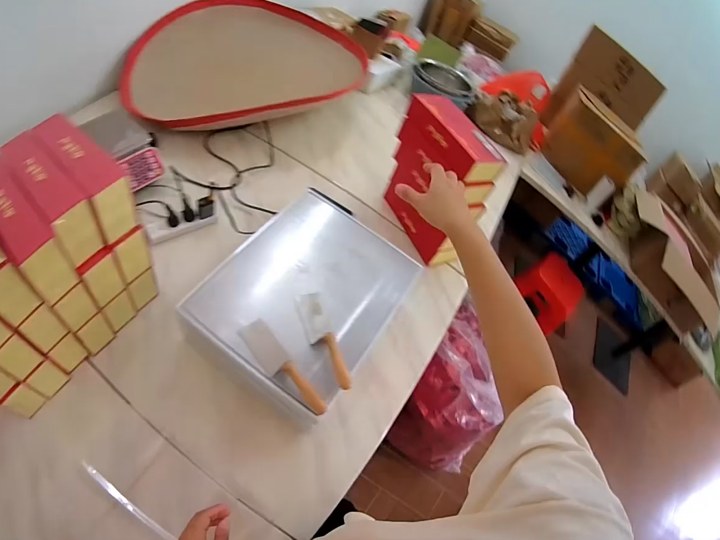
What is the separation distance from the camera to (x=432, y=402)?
1.092 metres

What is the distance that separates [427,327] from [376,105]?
97.6 centimetres

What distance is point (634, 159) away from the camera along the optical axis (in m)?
1.283

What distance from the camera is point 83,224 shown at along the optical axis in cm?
41.7

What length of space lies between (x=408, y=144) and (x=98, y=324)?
0.815 meters

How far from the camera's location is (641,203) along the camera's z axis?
1.340 metres

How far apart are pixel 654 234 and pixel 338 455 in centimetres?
168.6

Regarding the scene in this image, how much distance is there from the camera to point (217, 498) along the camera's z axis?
0.549 m

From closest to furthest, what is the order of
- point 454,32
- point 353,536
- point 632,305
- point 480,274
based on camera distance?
point 353,536
point 480,274
point 632,305
point 454,32

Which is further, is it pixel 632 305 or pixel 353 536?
pixel 632 305

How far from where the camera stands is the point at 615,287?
233.4 centimetres

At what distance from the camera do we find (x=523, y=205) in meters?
2.031

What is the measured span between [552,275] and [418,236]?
1.046 metres

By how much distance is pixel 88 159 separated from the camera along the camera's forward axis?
42.9 cm

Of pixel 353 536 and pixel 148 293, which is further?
pixel 148 293

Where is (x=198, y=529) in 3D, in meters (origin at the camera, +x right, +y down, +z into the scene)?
(-0.189, 0.321, 0.356)

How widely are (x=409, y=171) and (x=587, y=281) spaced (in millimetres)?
2036

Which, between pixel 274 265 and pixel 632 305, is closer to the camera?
pixel 274 265

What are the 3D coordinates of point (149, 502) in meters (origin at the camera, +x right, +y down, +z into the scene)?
(-0.363, 0.415, 0.504)

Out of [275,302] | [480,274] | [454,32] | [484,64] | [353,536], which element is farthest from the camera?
[454,32]

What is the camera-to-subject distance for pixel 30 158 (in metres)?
0.402

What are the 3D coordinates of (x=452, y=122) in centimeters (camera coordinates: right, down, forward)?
(22.1, -33.9, 81.4)

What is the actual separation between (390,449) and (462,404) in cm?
49.0
